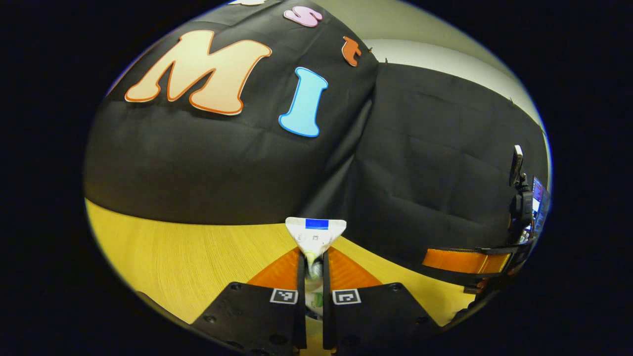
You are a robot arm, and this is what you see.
the white toothpaste tube at x=316, y=231 → the surface at x=267, y=238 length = 315mm
dist the surface at x=304, y=148 to the surface at x=419, y=254 = 697mm
which farther the white toothpaste tube at x=316, y=231 or the surface at x=304, y=148 = the surface at x=304, y=148
the surface at x=201, y=232 or the surface at x=313, y=119 in front = the surface at x=201, y=232
distance the surface at x=240, y=253 to the surface at x=201, y=232 = 133mm
